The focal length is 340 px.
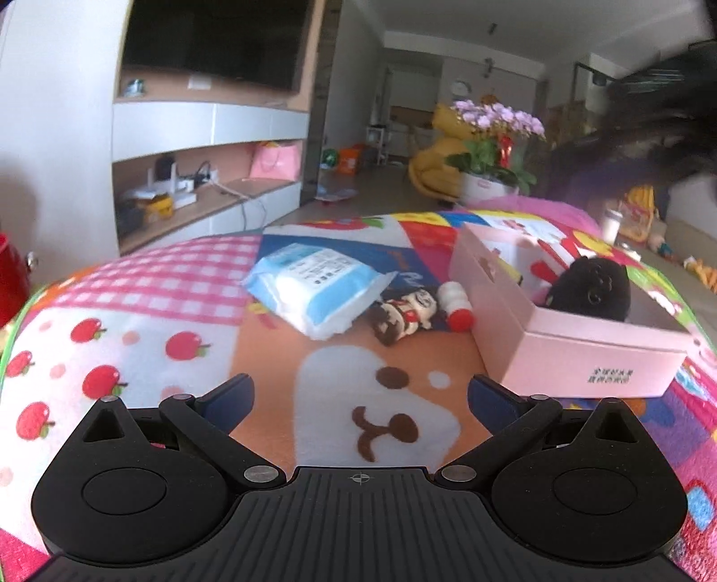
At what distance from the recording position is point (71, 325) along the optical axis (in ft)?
0.61

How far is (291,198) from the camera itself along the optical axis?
7.248 ft

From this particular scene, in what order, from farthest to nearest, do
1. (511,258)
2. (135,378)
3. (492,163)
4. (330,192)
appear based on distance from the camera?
1. (330,192)
2. (492,163)
3. (511,258)
4. (135,378)

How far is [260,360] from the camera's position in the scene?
211 mm

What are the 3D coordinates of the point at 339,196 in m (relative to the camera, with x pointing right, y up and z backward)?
(-0.169, 0.844, -2.758)

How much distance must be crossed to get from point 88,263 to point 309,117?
188.9 centimetres

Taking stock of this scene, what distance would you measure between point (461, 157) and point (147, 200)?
1.28 m

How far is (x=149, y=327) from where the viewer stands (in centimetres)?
21.1

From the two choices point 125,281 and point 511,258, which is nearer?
point 125,281

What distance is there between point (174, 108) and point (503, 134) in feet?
4.12

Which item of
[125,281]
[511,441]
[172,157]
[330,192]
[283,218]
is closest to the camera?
[511,441]

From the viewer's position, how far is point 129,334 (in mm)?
198

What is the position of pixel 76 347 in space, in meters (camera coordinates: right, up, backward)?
(-0.198, -0.036, -0.170)

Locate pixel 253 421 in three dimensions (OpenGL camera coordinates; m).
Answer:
(-0.057, -0.068, -0.166)

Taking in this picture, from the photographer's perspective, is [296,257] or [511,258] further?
[511,258]

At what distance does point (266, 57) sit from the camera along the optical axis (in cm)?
150.7

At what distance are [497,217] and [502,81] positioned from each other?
5163mm

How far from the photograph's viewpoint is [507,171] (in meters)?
1.16

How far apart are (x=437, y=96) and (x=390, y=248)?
17.970ft

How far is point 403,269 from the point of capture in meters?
0.37

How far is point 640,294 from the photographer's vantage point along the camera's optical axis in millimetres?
260

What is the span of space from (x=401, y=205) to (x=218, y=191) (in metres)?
1.71

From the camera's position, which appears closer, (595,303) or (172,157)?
(595,303)
